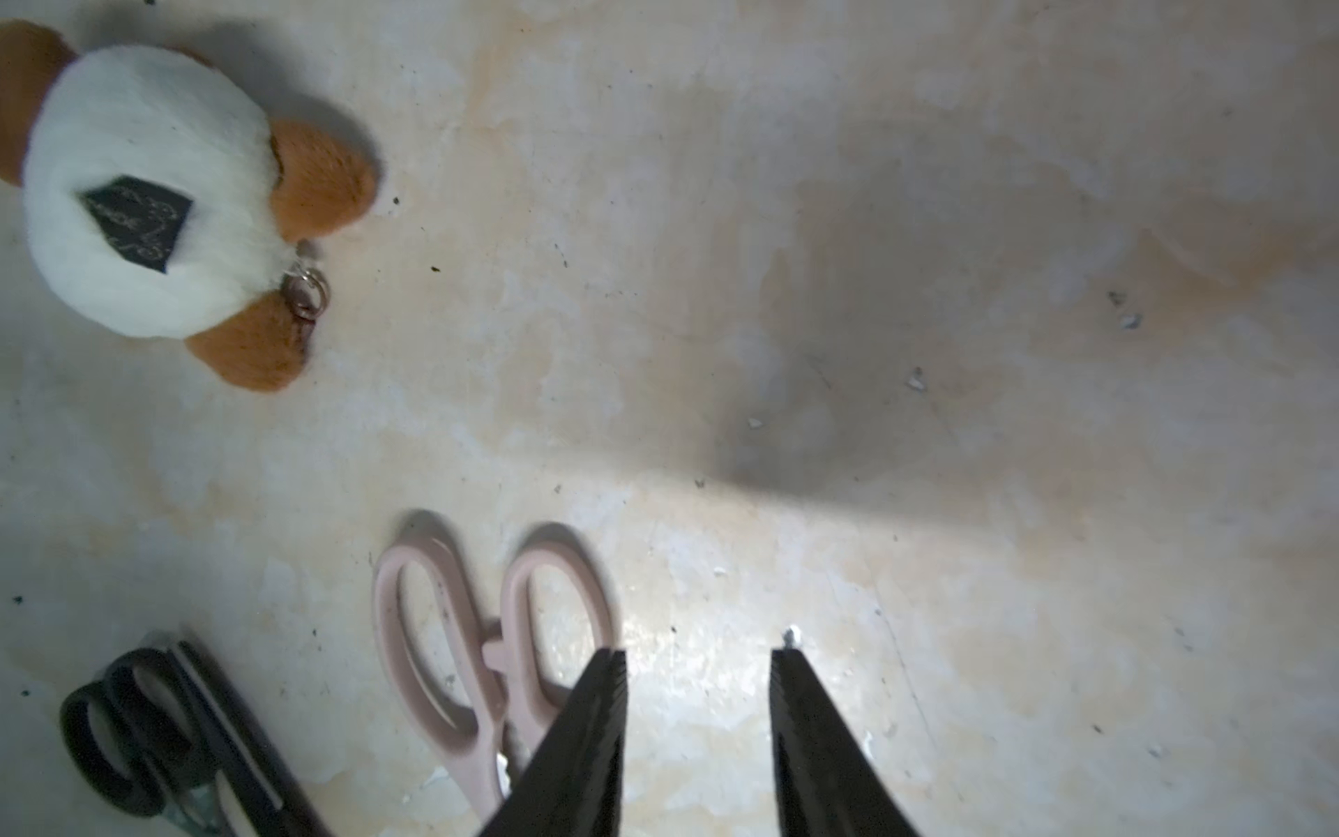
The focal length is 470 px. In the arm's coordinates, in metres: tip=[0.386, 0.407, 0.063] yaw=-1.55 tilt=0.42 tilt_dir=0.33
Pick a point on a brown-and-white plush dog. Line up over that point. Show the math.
Brown-and-white plush dog: pixel (146, 195)
Spot straight below the gripper: (710, 580)
Gap right in the image ≈ -0.131 m
Gap up in the image ≈ 0.096 m
Image right, in the arm's axes = (cos(yaw), sin(yaw)) = (cos(-1.55), sin(-1.55)) = (0.021, -1.000)
Image up, in the arm's axes = (-sin(yaw), cos(yaw)) = (1.000, 0.021)
Move = gap right × image right + gap up × image up = -0.131 × (0.021, -1.000) + 0.096 × (1.000, 0.021) = (0.093, 0.133) m
New position = tip + move = (0.386, 0.407) + (0.093, 0.133) = (0.479, 0.540) m
Distance to move = √(0.093² + 0.133²) = 0.162 m
Already lined up (within 0.02 m)? 0.162 ≥ 0.02, so no
